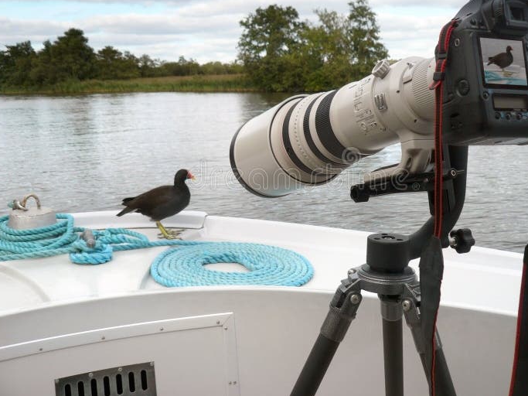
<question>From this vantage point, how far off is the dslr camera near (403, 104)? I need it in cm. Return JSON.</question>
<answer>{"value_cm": 102.8}</answer>
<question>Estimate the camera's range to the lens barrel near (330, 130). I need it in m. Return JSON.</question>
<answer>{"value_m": 1.153}</answer>
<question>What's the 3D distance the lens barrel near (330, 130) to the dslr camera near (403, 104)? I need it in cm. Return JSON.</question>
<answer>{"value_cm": 15.1}</answer>
